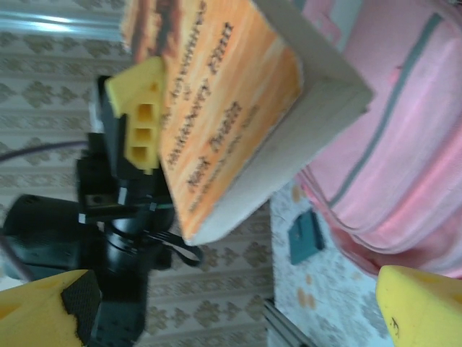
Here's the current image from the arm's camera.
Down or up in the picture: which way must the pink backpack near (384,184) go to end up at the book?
up
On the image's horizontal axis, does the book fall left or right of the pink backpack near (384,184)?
left
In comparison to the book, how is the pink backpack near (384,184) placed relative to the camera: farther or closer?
farther
